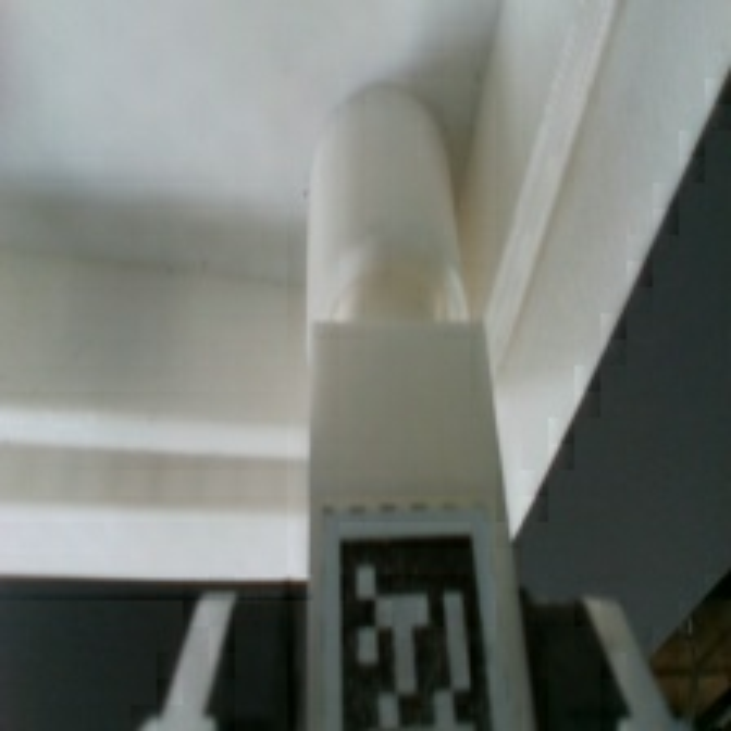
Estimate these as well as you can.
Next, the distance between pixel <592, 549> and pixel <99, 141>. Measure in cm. 19.7
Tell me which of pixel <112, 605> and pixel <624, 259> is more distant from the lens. pixel <112, 605>
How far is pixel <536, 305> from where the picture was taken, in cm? 10.5
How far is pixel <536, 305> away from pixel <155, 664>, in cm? 20.3
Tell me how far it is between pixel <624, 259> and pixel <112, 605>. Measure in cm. 19.8
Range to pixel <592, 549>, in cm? 21.6
